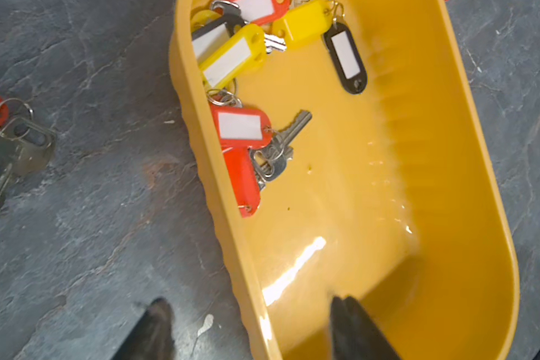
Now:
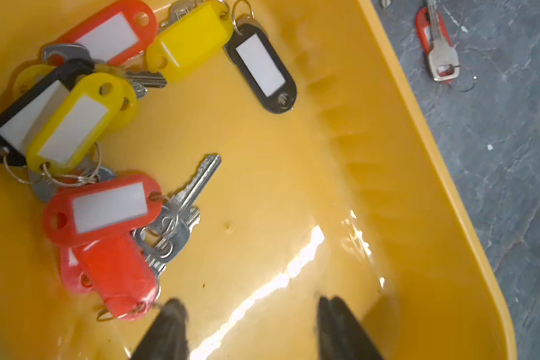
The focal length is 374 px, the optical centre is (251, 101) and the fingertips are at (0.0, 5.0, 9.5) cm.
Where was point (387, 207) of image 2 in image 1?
[425, 179]
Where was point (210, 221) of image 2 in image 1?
[298, 160]
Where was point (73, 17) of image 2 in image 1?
out of view
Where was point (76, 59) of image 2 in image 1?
[231, 14]
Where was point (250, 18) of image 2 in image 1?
[341, 19]
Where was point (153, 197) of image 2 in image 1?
[266, 129]
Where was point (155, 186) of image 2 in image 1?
[268, 122]
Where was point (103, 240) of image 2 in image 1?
[233, 149]
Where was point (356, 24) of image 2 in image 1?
[435, 35]
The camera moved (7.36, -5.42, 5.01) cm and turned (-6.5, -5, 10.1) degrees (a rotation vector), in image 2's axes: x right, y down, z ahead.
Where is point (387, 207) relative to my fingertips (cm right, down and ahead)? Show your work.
Same point in image 1: (425, 179)
Lens distortion: small
With the camera's turn undone = (425, 179) rotated by (6.5, 5, -10.1) degrees = (472, 103)
Parallax in y = 103 - 207 = -104 px
Pixels from centre = 103 - 101 = 2 px
Depth = (focal length * move down - pixels from centre * move ahead) / parallax = (374 * (-5.42) - 2 * 5.01) / (-104) = (-2027.08 - 10.02) / (-104) = -2037.1 / (-104) = 19.6 cm
Right of the camera: about 7.1 cm
Down from the camera: about 5.2 cm
Offset = (right, down, depth) - fingertips = (7.1, 5.2, 19.6) - (0.0, 5.0, 9.5) = (7.1, 0.2, 10.1) cm
Would closing now pinch that exact spot? no
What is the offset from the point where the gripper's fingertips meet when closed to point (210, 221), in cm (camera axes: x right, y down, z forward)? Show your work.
Same point in image 1: (298, 160)
Lens distortion: small
With the camera's turn undone = (298, 160) rotated by (6.5, 5, -10.1) degrees = (337, 106)
Parallax in x = 337 - 210 = 127 px
Pixels from centre = 337 - 251 = 86 px
Depth = (focal length * move right - pixels from centre * move ahead) / parallax = (374 * 7.36 - 86 * 5.01) / 127 = (2752.64 - 430.86) / 127 = 2321.78 / 127 = 18.3 cm
Right of the camera: about -2.0 cm
Down from the camera: about 5.5 cm
Offset = (right, down, depth) - fingertips = (-2.0, 5.5, 18.3) - (0.0, 5.0, 9.5) = (-2.0, 0.5, 8.8) cm
Would closing now pinch that exact spot? no
